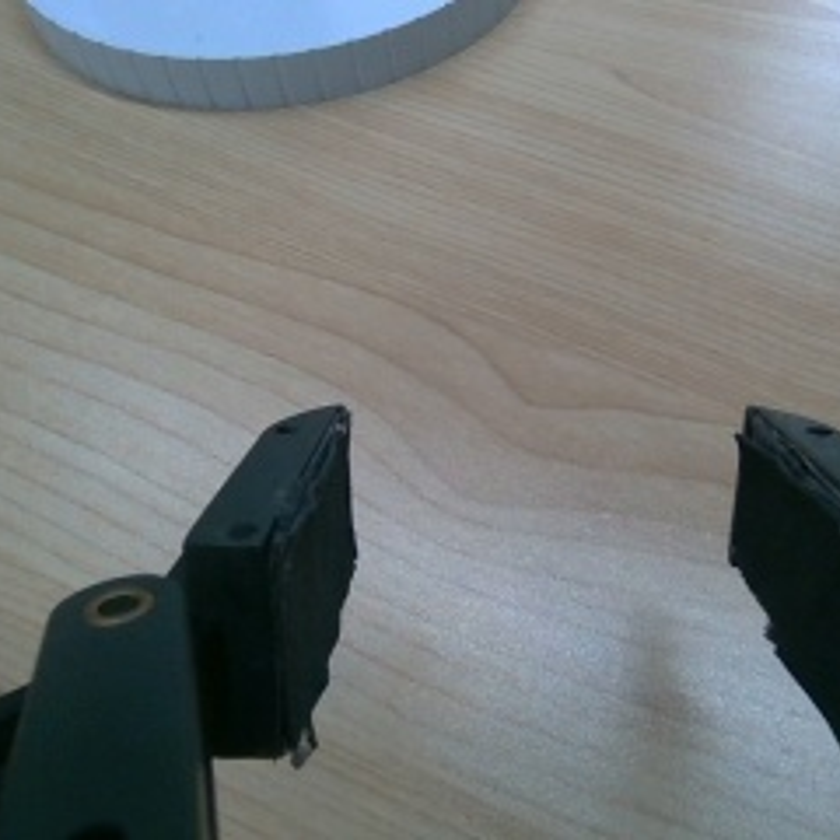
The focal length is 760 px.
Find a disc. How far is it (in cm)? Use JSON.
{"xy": [194, 54], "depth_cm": 20.0}
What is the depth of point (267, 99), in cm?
20.8
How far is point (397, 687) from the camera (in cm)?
13.3
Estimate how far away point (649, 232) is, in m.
0.183
